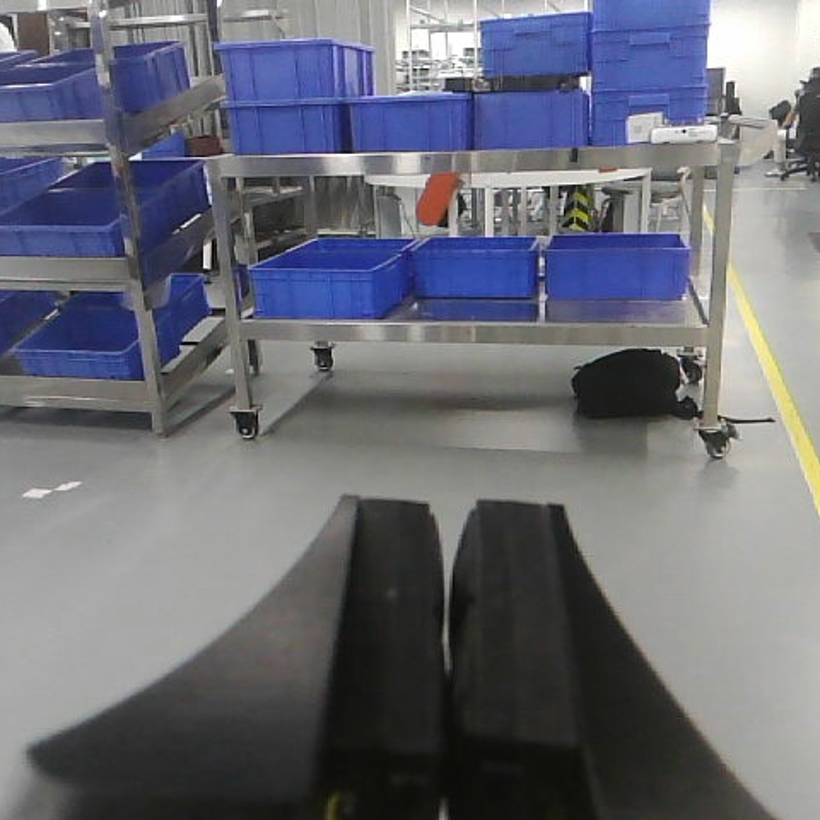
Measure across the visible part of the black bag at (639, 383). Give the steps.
Actual size ≈ 35.3 cm
Edges: (571, 385), (685, 383)
Apparent size = sqrt((685 - 571)^2 + (385 - 383)^2) = 114 px
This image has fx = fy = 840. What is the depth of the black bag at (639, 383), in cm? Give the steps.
Distance = focal length * actual size / apparent size = 840 * 35.3 / 114 = 260.1 cm
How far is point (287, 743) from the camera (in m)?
0.06
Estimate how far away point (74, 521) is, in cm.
208.2
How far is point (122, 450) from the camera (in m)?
2.48
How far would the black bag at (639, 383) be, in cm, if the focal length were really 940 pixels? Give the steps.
Distance = focal length * actual size / apparent size = 940 * 35.3 / 114 = 291.1 cm
